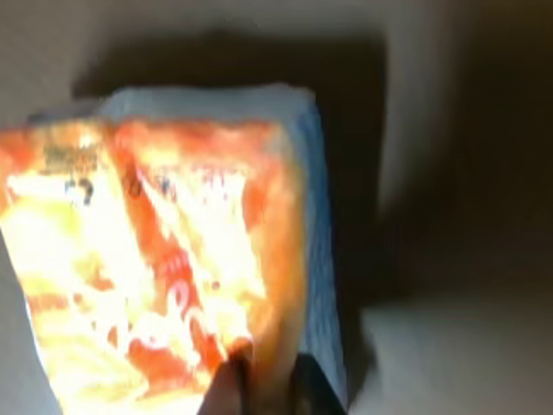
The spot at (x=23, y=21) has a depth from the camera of 106 mm.
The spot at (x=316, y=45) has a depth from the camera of 94 mm.
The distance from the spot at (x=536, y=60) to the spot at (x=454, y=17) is 14 mm.
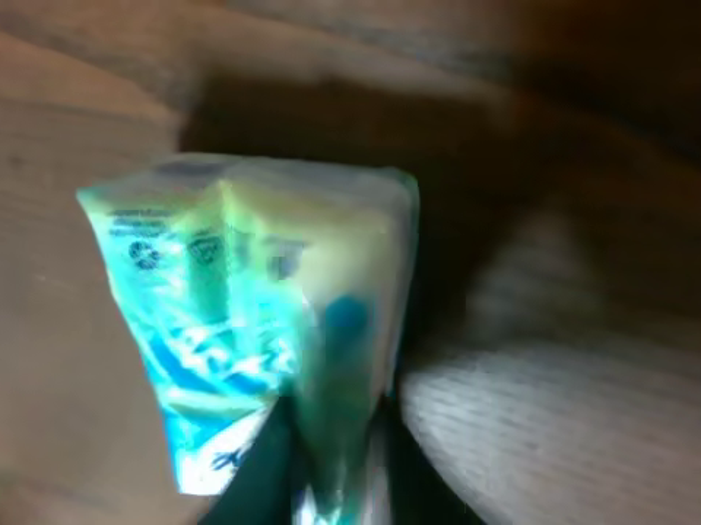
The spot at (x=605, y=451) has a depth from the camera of 92 mm.
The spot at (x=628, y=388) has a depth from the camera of 84 mm.
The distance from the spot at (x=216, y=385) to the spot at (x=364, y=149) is 48 mm.
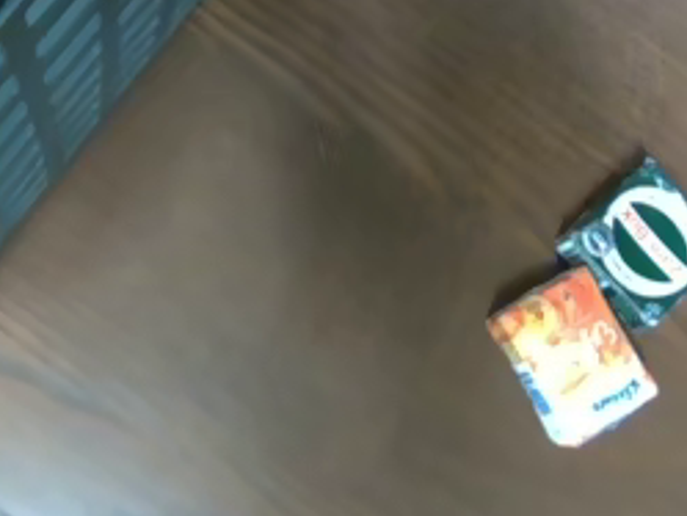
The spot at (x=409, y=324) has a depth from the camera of 450 mm.
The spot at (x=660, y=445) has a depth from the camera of 463 mm.
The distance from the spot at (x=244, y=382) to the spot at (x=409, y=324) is 88 mm.
